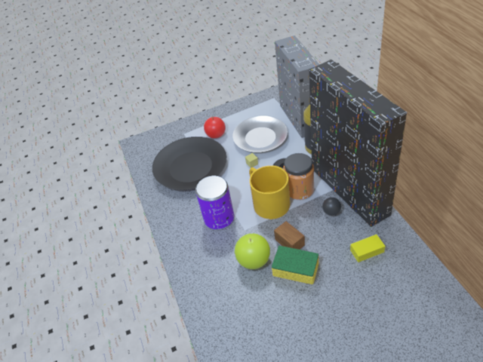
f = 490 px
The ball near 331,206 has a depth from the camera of 1.100 m.
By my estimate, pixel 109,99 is 3.200 m from the camera.
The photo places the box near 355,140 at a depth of 0.984 m.
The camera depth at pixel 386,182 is 1.006 m.
